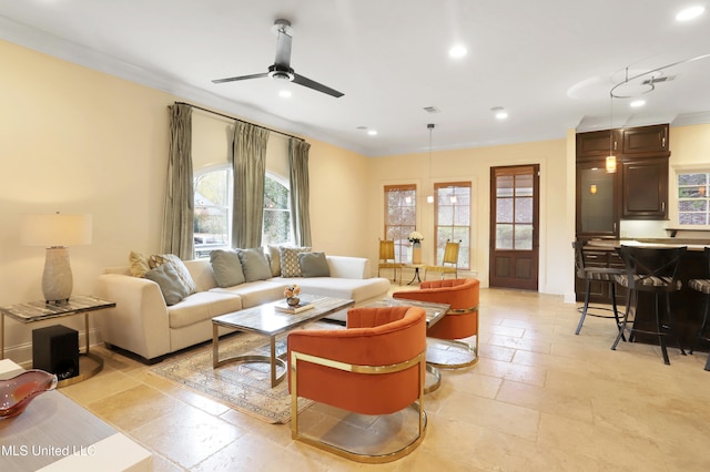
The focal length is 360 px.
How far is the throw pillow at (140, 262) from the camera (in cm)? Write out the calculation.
Endpoints: (137, 251), (137, 277)
Real span ≈ 25.9 cm
Span in the image = 277 - 251 = 26 px
Depth = focal length × real span / span in the image = 360 × 25.9 / 26 = 358.6 cm
